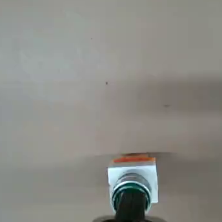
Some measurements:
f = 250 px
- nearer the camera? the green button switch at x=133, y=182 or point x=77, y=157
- The green button switch at x=133, y=182.
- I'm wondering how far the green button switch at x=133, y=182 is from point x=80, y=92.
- About 9.4 cm.
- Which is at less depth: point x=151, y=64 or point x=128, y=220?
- Point x=128, y=220.
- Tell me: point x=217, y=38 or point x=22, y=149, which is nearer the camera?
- Point x=217, y=38.
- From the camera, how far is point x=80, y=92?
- About 22.7 cm.
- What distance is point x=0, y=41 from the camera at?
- About 23.0 cm.
